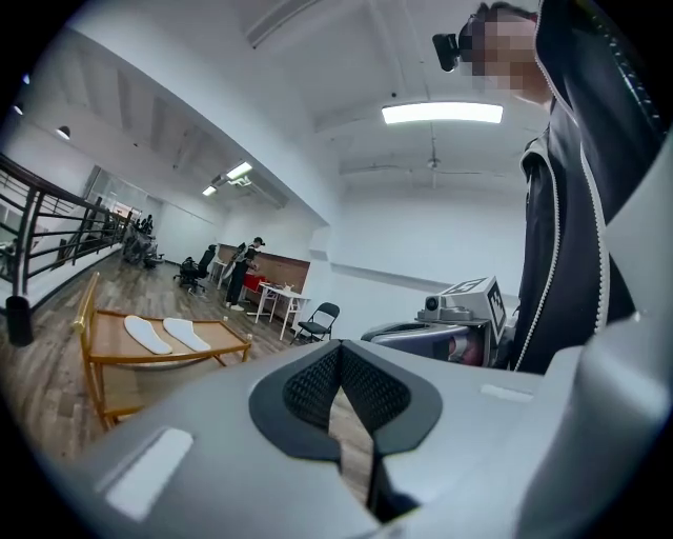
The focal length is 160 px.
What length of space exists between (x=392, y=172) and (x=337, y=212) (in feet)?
4.075

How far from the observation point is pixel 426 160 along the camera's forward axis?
2.078 meters

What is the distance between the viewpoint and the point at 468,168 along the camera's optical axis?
1815 millimetres

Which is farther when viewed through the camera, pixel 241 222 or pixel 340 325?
pixel 241 222

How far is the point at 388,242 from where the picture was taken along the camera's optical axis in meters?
2.462

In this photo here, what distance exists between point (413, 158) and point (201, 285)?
17.599 ft

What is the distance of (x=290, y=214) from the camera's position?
3.891 metres

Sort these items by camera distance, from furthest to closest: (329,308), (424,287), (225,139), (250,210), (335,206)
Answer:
(250,210)
(335,206)
(329,308)
(424,287)
(225,139)

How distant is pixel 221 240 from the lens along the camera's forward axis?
515.8cm

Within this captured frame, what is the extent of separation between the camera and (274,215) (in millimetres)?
4180

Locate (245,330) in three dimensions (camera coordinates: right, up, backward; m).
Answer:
(-1.468, -1.055, -2.204)

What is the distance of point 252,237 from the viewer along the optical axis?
4383 mm

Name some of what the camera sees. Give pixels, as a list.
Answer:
- slippers [147, 334]

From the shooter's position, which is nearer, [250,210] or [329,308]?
[329,308]

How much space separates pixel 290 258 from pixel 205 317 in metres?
2.057

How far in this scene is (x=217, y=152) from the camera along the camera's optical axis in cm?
295.1

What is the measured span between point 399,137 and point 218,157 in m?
4.384

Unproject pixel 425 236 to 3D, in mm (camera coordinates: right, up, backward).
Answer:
(1331, 418, -2217)
